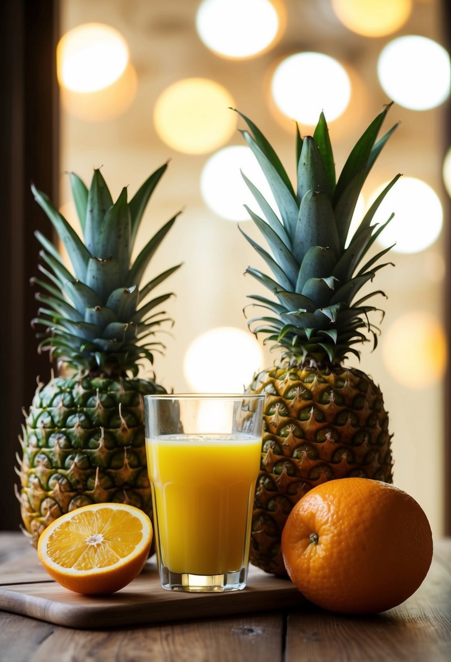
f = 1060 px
1. Quick one: is the halved orange near [96, 547] under 4 centimeters wide?
1) No
2) Yes
1
2. What width must the gripper clear to close on the whole orange near [357, 545]?
1) 26 centimeters
2) 15 centimeters
3) 43 centimeters
4) 9 centimeters
4
3. How long is it, the glass rim?
1) 5 centimeters
2) 8 centimeters
2
